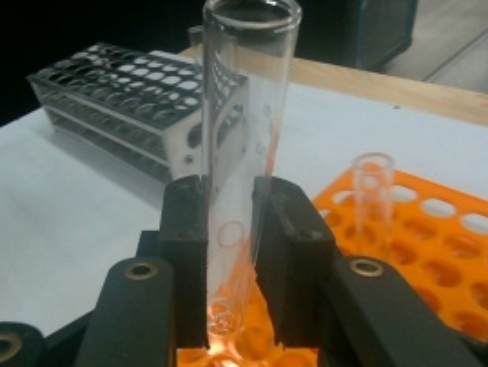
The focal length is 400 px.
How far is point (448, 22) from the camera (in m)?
2.203
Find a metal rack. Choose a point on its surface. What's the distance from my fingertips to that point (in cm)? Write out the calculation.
Where the fingertips would meet: pixel (232, 237), depth ≈ 11.2 cm
Metal rack: pixel (135, 97), depth ≈ 34.8 cm
Ahead = object depth − fingertip depth = 34.8 − 11.2 = 23.6 cm
Right of the fingertips ≈ -6.7 cm
Down from the fingertips ≈ -11.0 cm
Distance = √(ahead² + right² + down²) = √(23.6² + (-6.7)² + (-11.0)²) = 26.9 cm
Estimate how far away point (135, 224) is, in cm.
33.7
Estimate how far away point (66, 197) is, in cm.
38.4
